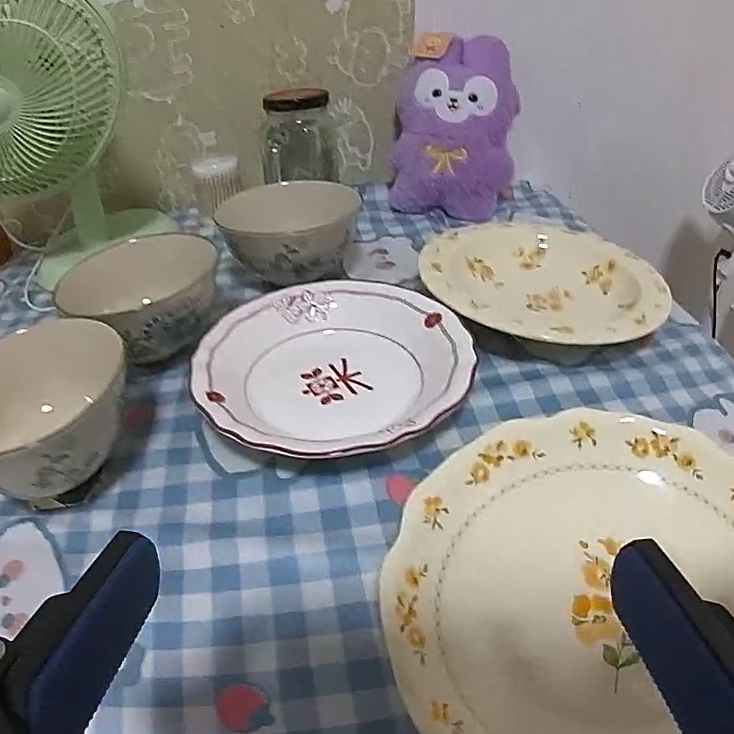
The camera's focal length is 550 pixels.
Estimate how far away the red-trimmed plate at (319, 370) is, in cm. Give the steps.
True span ≈ 17.2 cm
Edge pixels: (192, 394), (473, 344)
Span in the image = √((473 − 192)² + (394 − 344)²) = 285 px
Distance from the camera = focal length × true span ÷ span in the image = 550 × 17.2 ÷ 285 = 33.2 cm
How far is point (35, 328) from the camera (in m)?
0.297
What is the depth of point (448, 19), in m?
0.542
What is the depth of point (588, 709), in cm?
18.1
